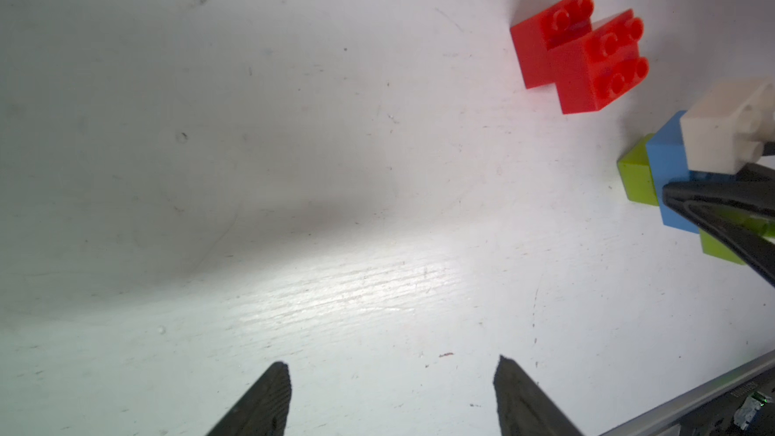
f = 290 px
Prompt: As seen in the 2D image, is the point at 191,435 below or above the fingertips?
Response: below

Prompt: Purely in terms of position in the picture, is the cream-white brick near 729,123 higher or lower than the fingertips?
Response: higher

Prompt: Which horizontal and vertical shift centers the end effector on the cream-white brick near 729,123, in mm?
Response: right: 156 mm and up: 60 mm

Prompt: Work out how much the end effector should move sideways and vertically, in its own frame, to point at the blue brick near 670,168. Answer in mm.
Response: right: 157 mm and up: 32 mm

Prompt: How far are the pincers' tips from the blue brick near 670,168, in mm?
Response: 188 mm

